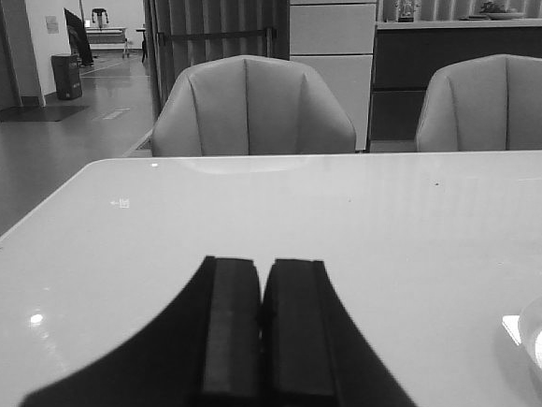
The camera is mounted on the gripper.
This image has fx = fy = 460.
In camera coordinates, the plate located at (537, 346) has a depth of 39 centimeters.
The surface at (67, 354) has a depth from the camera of 39 centimeters.
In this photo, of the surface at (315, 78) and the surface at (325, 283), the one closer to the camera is the surface at (325, 283).
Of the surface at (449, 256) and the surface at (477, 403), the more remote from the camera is the surface at (449, 256).
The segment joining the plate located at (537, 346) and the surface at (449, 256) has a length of 16 centimeters.
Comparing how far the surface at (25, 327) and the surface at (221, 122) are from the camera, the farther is the surface at (221, 122).
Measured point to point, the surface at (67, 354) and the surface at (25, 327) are 7 centimeters apart.
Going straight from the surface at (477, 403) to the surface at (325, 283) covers 30 centimeters.
